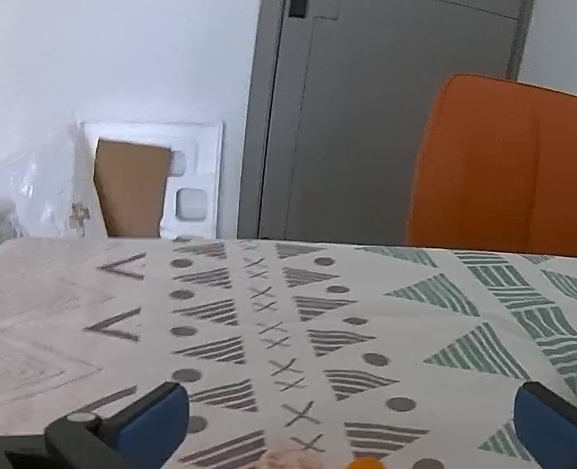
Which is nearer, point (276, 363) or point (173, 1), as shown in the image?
point (276, 363)

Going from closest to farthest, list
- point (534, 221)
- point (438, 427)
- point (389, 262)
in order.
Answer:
1. point (438, 427)
2. point (389, 262)
3. point (534, 221)

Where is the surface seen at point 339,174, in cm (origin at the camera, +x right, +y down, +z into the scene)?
(16.2, -19.6, 169.9)

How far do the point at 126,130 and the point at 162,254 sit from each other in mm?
1228

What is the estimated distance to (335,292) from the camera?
1.367 ft

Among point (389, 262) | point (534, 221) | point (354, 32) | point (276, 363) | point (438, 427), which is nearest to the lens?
point (438, 427)

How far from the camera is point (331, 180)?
5.598 feet

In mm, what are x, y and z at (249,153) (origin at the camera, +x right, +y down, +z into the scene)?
(-126, -253, 1647)

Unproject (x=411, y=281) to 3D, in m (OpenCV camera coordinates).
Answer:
(0.105, 0.040, 0.444)

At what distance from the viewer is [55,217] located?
4.616 feet

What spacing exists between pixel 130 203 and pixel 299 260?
1.265 m

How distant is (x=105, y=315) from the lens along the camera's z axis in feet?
1.183

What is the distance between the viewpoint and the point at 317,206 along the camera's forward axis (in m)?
1.738

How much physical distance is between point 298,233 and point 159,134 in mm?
567

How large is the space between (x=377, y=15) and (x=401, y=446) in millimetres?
1475

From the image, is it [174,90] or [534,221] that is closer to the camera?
[534,221]

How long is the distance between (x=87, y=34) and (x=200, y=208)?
0.666 meters

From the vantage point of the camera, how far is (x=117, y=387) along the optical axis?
29.4cm

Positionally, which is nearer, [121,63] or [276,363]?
[276,363]

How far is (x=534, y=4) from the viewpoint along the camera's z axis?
149.6 cm

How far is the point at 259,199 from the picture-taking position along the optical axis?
1.713 m

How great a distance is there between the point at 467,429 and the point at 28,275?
351mm

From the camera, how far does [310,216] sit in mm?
1748
